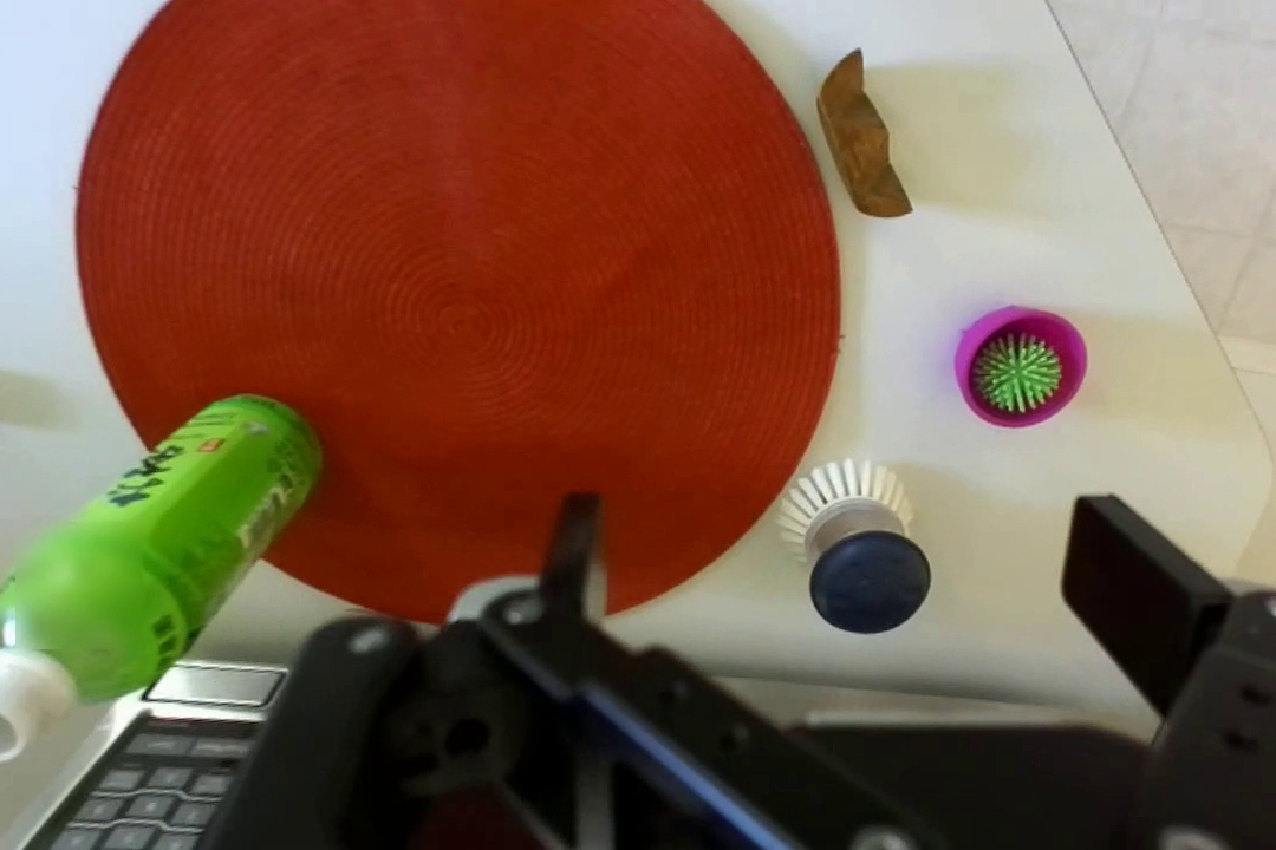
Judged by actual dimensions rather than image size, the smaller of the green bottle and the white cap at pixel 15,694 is the white cap.
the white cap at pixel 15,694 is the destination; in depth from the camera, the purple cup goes closer
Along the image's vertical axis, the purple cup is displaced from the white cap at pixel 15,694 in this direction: up.
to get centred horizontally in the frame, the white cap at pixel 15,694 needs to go right.
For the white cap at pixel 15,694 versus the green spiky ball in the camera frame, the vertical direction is down.
